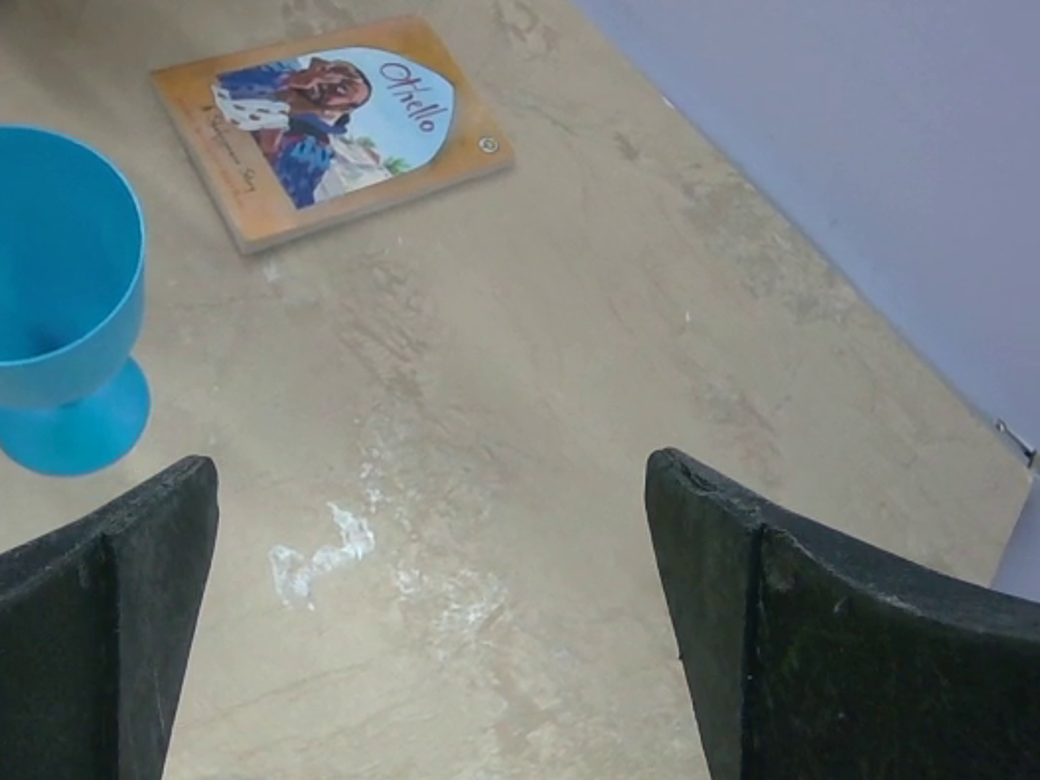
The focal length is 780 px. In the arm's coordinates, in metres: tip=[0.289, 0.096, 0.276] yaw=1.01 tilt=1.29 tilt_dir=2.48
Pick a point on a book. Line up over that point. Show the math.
Book: at (318, 133)
Spot straight below the gripper: (259, 602)
Error right in the image ~ 0.013 m
Error up in the image ~ 0.278 m
Image right, in the arm's axes = (cos(yaw), sin(yaw)) = (cos(1.01), sin(1.01)) = (0.532, 0.847)
Image up, in the arm's axes = (-sin(yaw), cos(yaw)) = (-0.847, 0.532)
Move = error right * image right + error up * image up = 0.013 * (0.532, 0.847) + 0.278 * (-0.847, 0.532) = (-0.229, 0.159) m
Goal = tip + move = (0.289, 0.096) + (-0.229, 0.159) = (0.060, 0.255) m
Length of the move = sqrt((-0.229)**2 + 0.159**2) = 0.279 m
Lined up before moving (within 0.02 m)? 0.279 >= 0.02, so no
